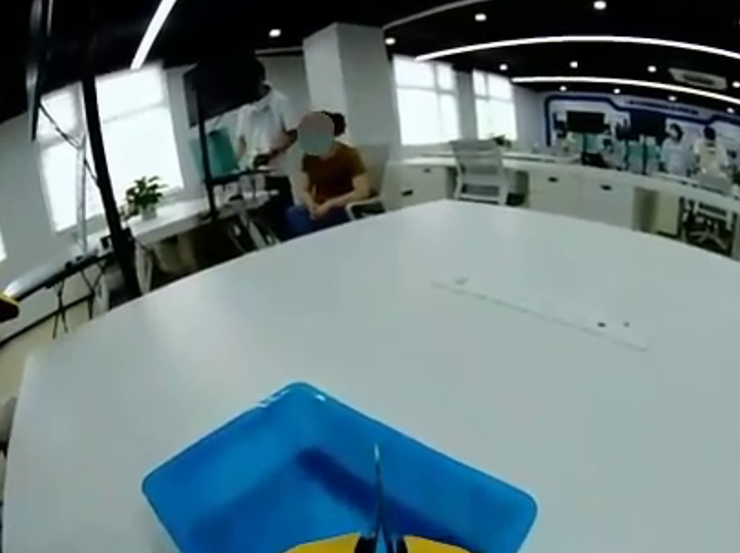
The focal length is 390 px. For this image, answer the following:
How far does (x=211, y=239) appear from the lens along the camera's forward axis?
253.5 cm

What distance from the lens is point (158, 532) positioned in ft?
0.58

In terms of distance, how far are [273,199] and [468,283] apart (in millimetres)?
1979

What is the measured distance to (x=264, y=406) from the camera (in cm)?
21.7

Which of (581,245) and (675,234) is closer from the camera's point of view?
(581,245)

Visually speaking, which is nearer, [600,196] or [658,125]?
[600,196]

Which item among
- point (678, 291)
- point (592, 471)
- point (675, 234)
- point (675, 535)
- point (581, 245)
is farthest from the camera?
point (675, 234)

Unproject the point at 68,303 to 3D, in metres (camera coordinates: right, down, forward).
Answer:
(-3.124, 0.110, 3.113)

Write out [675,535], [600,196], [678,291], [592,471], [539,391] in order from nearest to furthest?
[675,535] < [592,471] < [539,391] < [678,291] < [600,196]

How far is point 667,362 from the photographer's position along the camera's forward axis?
0.936ft

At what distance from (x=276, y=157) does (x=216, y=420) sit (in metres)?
2.26

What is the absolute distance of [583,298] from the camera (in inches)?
16.99

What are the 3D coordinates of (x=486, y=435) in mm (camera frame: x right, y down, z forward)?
(81, 108, 241)

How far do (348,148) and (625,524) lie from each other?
7.157 feet

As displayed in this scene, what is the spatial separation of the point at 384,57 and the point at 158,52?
2446mm

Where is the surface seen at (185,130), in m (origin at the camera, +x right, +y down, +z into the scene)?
(-2.015, -1.710, 3.740)

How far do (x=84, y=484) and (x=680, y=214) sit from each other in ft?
15.79

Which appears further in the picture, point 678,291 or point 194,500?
point 678,291

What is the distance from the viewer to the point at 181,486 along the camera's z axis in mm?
173

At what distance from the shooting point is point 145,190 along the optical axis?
252.1 centimetres

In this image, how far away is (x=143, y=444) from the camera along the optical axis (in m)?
0.26

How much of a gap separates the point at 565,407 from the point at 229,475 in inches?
9.58

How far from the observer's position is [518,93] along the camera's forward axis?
5.90 m
